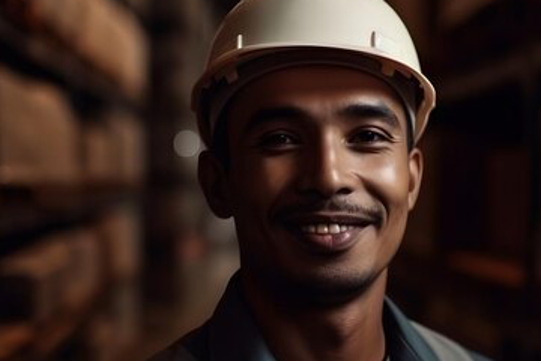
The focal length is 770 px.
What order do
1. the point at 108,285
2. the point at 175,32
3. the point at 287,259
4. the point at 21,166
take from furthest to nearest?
the point at 175,32 → the point at 108,285 → the point at 21,166 → the point at 287,259

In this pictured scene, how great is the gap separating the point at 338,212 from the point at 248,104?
0.29 m

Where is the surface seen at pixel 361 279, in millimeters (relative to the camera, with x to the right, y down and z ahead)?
(179, 194, 1511)

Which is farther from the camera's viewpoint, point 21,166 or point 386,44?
point 21,166

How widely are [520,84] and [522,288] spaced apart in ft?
3.58

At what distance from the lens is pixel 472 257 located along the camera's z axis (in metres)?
4.47

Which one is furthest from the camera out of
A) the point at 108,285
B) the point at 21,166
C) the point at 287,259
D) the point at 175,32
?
the point at 175,32

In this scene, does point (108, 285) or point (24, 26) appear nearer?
point (24, 26)

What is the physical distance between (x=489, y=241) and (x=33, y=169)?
8.70 ft

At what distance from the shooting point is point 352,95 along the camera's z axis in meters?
1.53

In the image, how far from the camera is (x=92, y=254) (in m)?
6.07

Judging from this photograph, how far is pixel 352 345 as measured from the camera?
1574 millimetres

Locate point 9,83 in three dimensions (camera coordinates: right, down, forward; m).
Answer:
(-1.27, -0.47, 3.90)

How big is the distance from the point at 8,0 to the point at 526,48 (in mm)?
2496

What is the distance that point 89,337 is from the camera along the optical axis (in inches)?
242

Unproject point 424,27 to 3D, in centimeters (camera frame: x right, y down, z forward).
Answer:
(104, -103, 522)

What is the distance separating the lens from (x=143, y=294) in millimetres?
9062

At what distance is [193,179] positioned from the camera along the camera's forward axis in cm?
1366

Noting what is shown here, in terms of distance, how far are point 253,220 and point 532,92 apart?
2355 mm

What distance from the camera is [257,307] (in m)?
1.62

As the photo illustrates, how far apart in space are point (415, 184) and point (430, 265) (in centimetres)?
315

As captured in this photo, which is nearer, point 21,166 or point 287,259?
point 287,259

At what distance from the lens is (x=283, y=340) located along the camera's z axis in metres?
1.58
